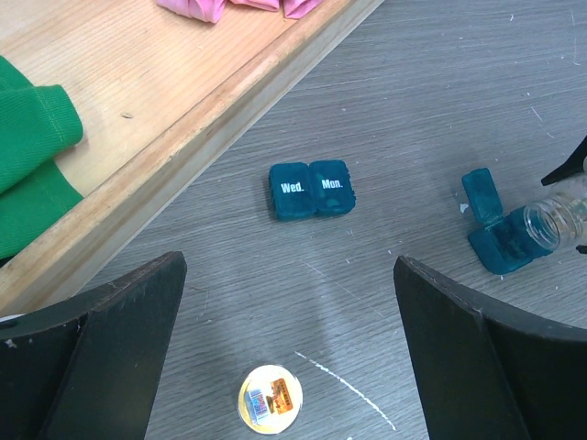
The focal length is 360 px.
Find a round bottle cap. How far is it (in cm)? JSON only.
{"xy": [270, 394], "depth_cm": 20.7}
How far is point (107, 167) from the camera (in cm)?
24.9
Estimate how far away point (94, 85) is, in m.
0.27
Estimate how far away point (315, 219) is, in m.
0.27
